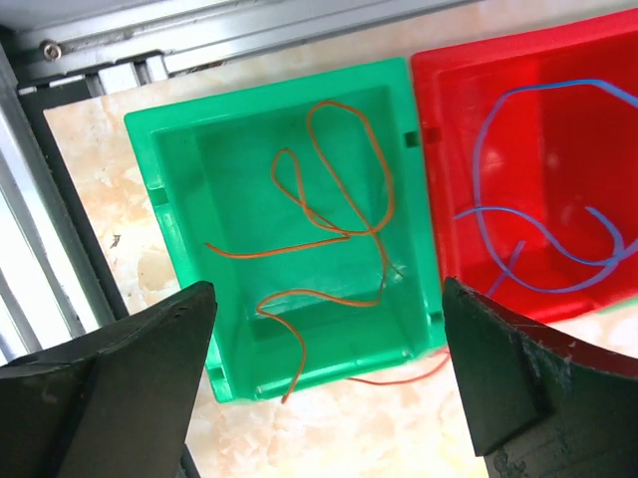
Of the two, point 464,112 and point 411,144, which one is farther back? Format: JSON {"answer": "point 464,112"}
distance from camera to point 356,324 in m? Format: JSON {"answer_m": 0.261}
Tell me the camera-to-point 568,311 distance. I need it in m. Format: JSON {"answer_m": 0.245}
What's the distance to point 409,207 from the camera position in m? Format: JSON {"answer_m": 0.182}
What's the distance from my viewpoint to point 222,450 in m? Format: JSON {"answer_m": 0.291}
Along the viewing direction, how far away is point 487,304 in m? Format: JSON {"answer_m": 0.114}
